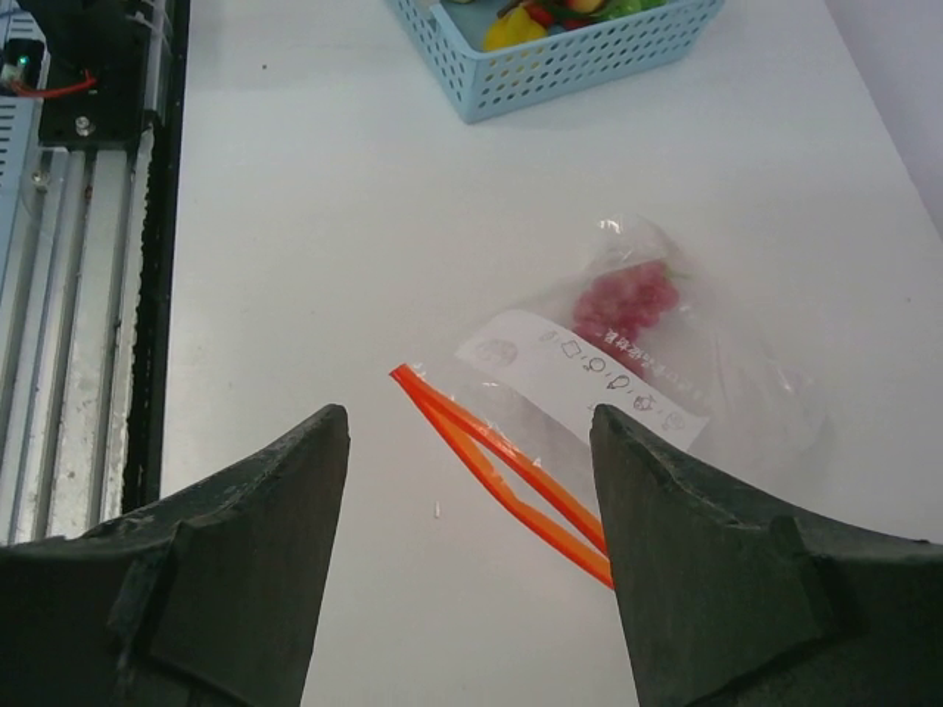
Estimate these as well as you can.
**is the robot hand on the right or left of the light-blue basket at pixel (489, 84) in this shot?**
left

**is the light-blue basket at pixel (489, 84) farther from the camera than the bag at pixel (512, 376) or closer? one word please**
farther

**If the gripper heads right from where it is now, is it moving away from the bag at pixel (512, 376)?**
No

**If the robot picked up the bag at pixel (512, 376), which way would it have to carry it in the image to reach the light-blue basket at pixel (489, 84), down or up?**
up

